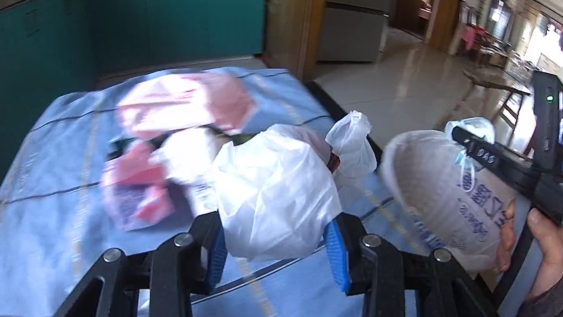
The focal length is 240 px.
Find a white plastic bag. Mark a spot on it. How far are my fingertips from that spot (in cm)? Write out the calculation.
Where the fingertips would meet: at (275, 197), depth ≈ 13.1 cm
White plastic bag: at (276, 191), depth ≈ 8.9 cm
Ahead = object depth - fingertip depth = 8.9 - 13.1 = -4.2 cm
Right of the fingertips ≈ 0.0 cm
Down from the fingertips ≈ -1.4 cm
Straight-line distance = sqrt(ahead^2 + right^2 + down^2) = sqrt((-4.2)^2 + 0.0^2 + (-1.4)^2) = 4.4 cm
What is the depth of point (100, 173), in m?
0.242
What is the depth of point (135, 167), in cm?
18.9
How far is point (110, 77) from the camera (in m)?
1.459
